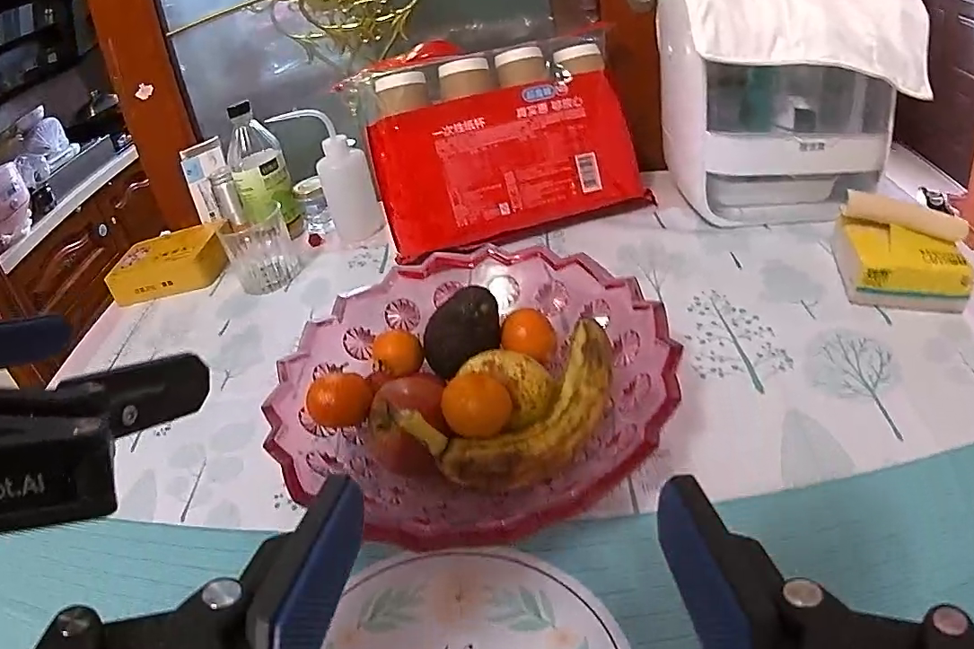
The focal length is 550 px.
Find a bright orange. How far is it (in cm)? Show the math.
Pixel: (475, 399)
Endpoints: (441, 405), (513, 405)
Size in the image = 513 − 441 = 72 px
Actual size ≈ 4.2 cm
Depth = focal length × actual size ÷ size in the image = 550 × 4.2 ÷ 72 = 32.1 cm
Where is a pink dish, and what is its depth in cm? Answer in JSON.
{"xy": [336, 346], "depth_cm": 41.0}
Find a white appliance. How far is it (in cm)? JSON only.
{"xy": [789, 55], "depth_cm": 40.4}
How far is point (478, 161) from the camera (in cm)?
53.8
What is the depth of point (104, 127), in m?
1.501
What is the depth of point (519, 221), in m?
0.566
